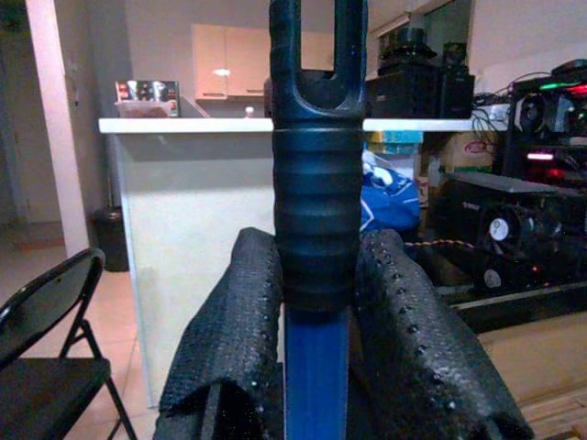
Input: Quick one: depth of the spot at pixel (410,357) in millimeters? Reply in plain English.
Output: Around 77 mm.
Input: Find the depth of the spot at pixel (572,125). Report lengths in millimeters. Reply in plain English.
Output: Maybe 992 mm.
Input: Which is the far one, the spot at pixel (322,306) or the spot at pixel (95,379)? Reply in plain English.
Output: The spot at pixel (95,379) sits farther back.
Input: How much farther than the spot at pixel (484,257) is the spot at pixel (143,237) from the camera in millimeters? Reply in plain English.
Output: 321 mm, approximately.
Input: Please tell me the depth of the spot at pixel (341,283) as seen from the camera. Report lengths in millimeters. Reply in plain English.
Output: I'd estimate 90 mm.
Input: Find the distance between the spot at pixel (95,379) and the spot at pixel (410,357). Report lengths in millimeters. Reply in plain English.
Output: Straight line: 1045 mm.
